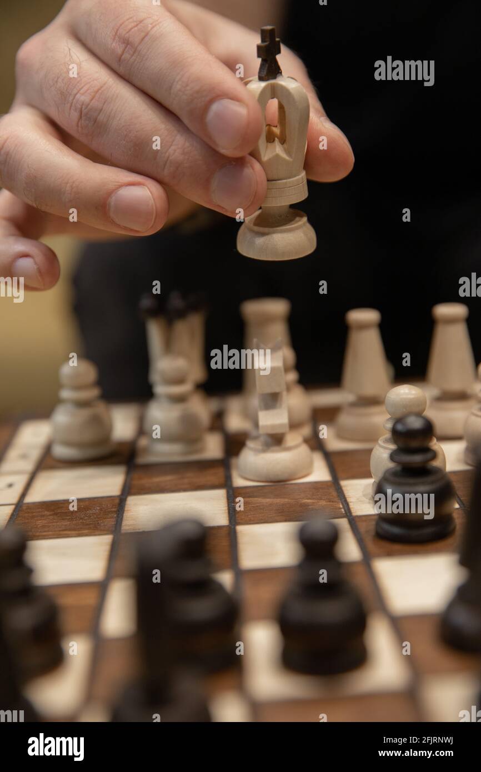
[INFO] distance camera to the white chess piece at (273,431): 16.9 inches
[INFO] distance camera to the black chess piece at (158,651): 12.1 inches
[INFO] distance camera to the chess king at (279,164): 15.9 inches
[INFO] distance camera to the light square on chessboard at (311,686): 12.6 inches
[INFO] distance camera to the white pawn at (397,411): 16.0 inches
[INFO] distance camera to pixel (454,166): 21.9 inches
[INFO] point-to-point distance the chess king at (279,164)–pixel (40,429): 6.5 inches
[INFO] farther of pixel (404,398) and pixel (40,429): pixel (40,429)
